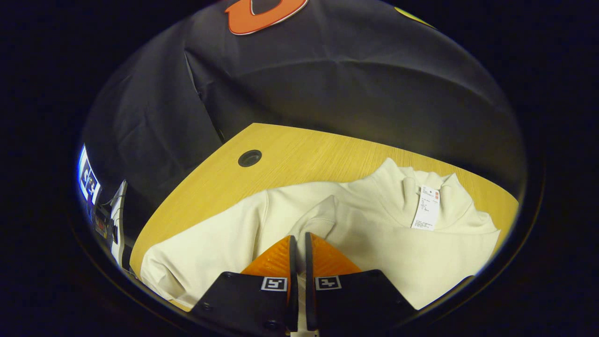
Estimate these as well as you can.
The distance from the camera to the wooden table at 304,155 is 28.2 centimetres.
The estimated distance from pixel 394,104 to pixel 389,129 is 6.2 centimetres.
The cream long-sleeved garment at 374,238 sits 13.6 centimetres from the camera.
Seen from the camera, pixel 203,266 lies at a depth of 13.4 centimetres.
Measured from the camera, pixel 394,104 is 20.2 centimetres away.
The depth of pixel 190,258 is 14.1 centimetres.
The camera sees pixel 371,248 at a depth of 12.9 centimetres.
Along the camera's viewing axis, pixel 188,225 is 19.6 centimetres out.
